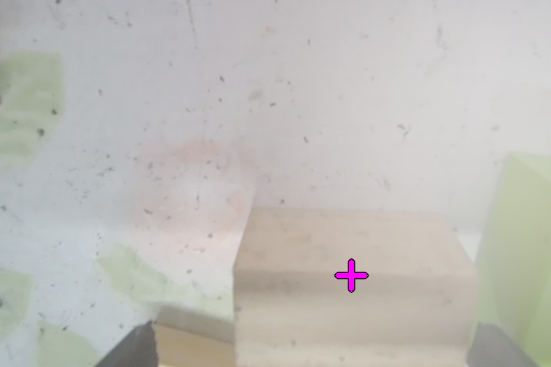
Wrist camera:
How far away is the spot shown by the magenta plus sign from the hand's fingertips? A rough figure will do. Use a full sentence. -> Measured from the fingertips, the spot shown by the magenta plus sign is 2 centimeters away.
